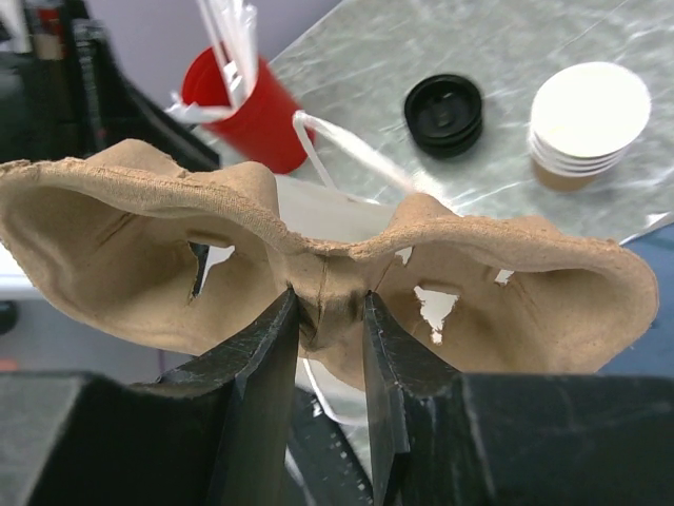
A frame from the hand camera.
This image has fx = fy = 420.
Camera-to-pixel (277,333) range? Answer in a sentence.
Pixel (277,333) sits about 104 millimeters away.
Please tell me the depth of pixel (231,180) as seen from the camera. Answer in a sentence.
It's roughly 116 millimeters from the lens.
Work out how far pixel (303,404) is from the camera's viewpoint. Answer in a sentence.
The camera is 510 millimeters from pixel (303,404).
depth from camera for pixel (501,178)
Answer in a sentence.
I'd say 493 millimeters.
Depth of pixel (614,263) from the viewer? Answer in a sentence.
Pixel (614,263) sits about 112 millimeters away.
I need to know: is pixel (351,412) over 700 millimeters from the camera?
no
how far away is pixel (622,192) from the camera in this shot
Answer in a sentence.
The depth is 449 millimeters.
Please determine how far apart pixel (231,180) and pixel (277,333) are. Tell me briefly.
Roughly 45 millimeters in a straight line.
